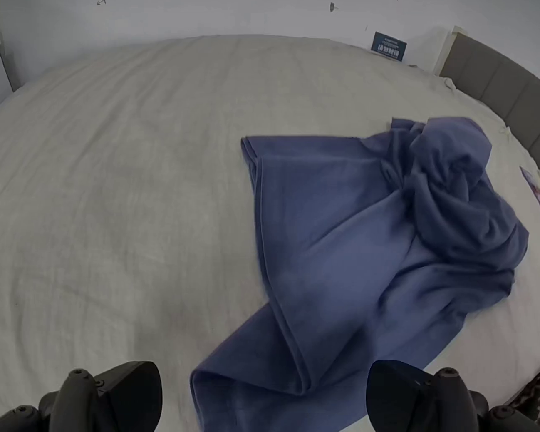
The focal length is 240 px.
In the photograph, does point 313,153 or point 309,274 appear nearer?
point 309,274

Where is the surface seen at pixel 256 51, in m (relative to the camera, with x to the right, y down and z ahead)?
(-0.031, -0.420, 0.513)

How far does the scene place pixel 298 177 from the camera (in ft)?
0.677

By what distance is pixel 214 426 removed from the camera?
90 mm

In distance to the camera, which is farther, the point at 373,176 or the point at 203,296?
the point at 373,176

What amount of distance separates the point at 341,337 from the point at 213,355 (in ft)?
0.260

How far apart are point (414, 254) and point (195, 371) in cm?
18.3

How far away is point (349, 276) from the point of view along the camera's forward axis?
15.3 cm

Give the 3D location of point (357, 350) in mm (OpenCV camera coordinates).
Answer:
(57, 83, 125)

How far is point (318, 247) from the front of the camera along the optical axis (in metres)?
0.165

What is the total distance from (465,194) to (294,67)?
1.362 feet

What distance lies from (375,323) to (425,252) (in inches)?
3.31

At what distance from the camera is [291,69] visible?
1.399 feet

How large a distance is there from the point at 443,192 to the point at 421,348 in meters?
0.131

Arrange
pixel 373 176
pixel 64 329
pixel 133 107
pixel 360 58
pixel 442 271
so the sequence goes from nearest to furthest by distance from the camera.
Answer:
pixel 64 329 < pixel 442 271 < pixel 373 176 < pixel 133 107 < pixel 360 58

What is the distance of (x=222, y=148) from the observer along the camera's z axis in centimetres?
23.5

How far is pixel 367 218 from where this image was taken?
0.600 feet

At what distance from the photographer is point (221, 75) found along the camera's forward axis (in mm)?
369

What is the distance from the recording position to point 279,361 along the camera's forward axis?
11.8 cm

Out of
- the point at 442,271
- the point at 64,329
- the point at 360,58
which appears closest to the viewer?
the point at 64,329

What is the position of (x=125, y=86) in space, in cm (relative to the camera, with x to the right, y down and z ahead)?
(-25.6, -24.7, 34.0)

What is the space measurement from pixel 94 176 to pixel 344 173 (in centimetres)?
25.1

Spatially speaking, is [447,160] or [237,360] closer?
[237,360]
